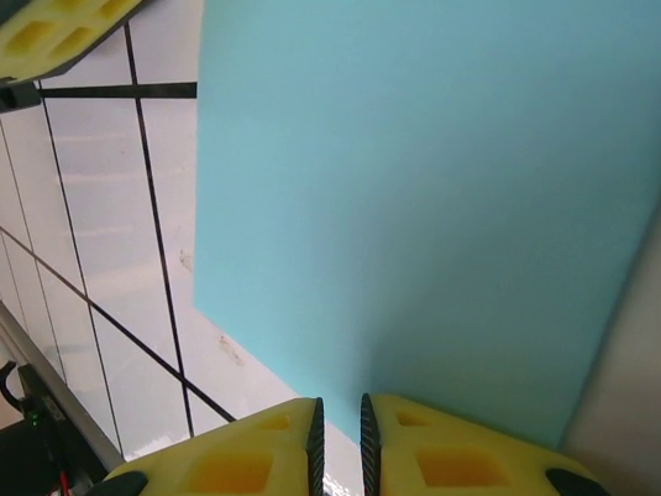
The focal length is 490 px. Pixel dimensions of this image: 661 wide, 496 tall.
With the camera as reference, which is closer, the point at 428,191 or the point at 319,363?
the point at 428,191

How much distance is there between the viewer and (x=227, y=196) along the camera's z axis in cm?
12.1

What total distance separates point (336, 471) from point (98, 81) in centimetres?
14.3

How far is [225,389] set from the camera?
0.504ft

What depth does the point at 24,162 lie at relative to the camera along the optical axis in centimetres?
27.0

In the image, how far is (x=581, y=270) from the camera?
64 millimetres

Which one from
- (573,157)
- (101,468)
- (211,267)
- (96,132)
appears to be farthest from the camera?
(101,468)

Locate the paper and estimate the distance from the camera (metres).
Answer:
[433,161], 0.076 metres

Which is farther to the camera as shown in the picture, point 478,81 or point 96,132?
point 96,132

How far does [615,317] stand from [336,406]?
0.214 ft

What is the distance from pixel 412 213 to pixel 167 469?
5.2 cm

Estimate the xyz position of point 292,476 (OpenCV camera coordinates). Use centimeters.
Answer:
(-0.5, 2.9, 6.3)

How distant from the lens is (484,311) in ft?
0.249

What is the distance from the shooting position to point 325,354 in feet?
0.355

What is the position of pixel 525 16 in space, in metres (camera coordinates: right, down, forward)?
(0.024, -0.029, 0.060)

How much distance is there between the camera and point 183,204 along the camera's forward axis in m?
0.142

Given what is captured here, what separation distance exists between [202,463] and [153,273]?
0.374 ft

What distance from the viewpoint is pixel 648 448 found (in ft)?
0.208
